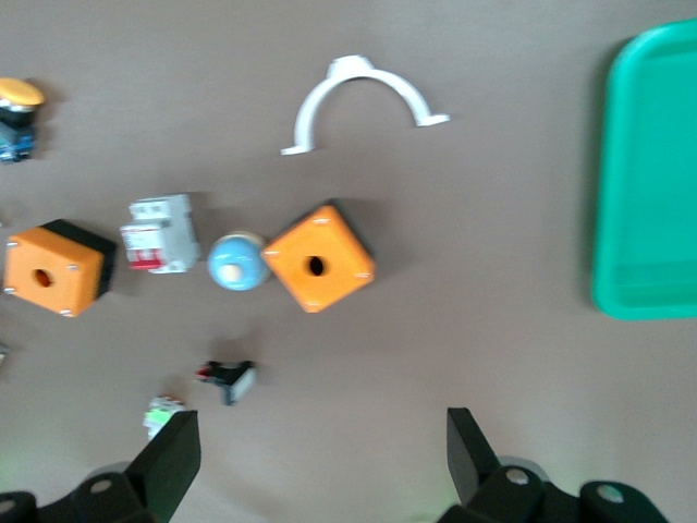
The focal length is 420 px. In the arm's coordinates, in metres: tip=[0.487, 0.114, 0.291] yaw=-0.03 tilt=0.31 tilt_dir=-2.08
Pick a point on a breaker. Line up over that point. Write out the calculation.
Breaker: at (160, 244)
Going straight down, the gripper lands at: (378, 213)
Gap right in the image ≈ -0.206 m
Gap up in the image ≈ -0.018 m
Image right, in the arm's axes = (cos(yaw), sin(yaw)) = (cos(-0.03), sin(-0.03)) = (1.000, -0.030)
Image up, in the arm's axes = (-sin(yaw), cos(yaw)) = (0.030, 1.000)
Move = gap right × image right + gap up × image up = -0.206 × (1.000, -0.030) + (-0.018) × (0.030, 1.000) = (-0.207, -0.012) m
Target = tip + move = (0.487, 0.114) + (-0.207, -0.012) = (0.280, 0.102) m
Length of the move = √((-0.207)² + (-0.012)²) = 0.207 m
Lined up already (within 0.02 m)? 0.207 ≥ 0.02, so no
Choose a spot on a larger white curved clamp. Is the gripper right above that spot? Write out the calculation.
Larger white curved clamp: at (346, 68)
Going straight down, the gripper lands at: (378, 213)
Gap right in the image ≈ -0.030 m
Gap up in the image ≈ 0.137 m
Image right, in the arm's axes = (cos(yaw), sin(yaw)) = (cos(-0.03), sin(-0.03)) = (1.000, -0.030)
Image up, in the arm's axes = (-sin(yaw), cos(yaw)) = (0.030, 1.000)
Move = gap right × image right + gap up × image up = -0.030 × (1.000, -0.030) + 0.137 × (0.030, 1.000) = (-0.026, 0.138) m
Target = tip + move = (0.487, 0.114) + (-0.026, 0.138) = (0.461, 0.252) m
Length of the move = √((-0.026)² + 0.138²) = 0.140 m
Lined up (within 0.02 m)? 0.140 ≥ 0.02, so no
